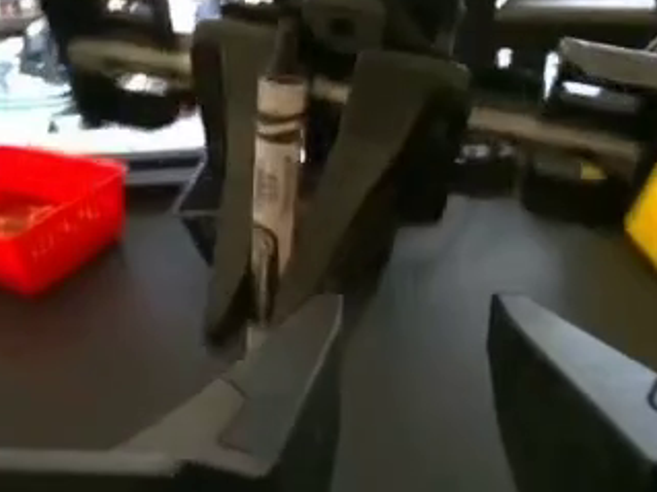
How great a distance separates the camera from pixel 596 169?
0.181 m

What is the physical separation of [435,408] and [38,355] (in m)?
0.244

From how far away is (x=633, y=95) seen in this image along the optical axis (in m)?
0.170

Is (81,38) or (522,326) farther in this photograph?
(81,38)

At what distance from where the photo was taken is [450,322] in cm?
40.3

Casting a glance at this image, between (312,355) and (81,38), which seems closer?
(312,355)

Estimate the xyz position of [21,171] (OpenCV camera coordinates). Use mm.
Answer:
(-261, -64, 565)

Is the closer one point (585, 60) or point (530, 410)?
point (530, 410)

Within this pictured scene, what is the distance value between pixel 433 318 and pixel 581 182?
0.230m

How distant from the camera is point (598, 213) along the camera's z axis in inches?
7.52

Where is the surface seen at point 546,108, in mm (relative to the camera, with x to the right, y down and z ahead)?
(59, -38, 178)

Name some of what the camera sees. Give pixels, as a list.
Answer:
- red bin (11, 213)

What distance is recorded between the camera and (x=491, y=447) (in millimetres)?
323

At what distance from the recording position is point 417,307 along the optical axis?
1.368ft

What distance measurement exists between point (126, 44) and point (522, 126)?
0.379 feet

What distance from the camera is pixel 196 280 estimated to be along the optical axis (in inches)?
18.29

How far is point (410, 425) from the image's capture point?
340 mm

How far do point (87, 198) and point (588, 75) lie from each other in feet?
1.271
